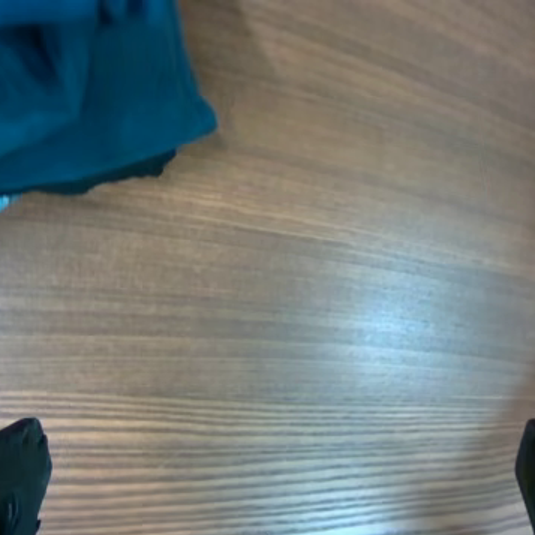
wrist image vertical delta from the gripper axis to the cloth at column 18, row 110 (inches; positive means down):
-2
the cloth at column 18, row 110 left or right of hand:
left
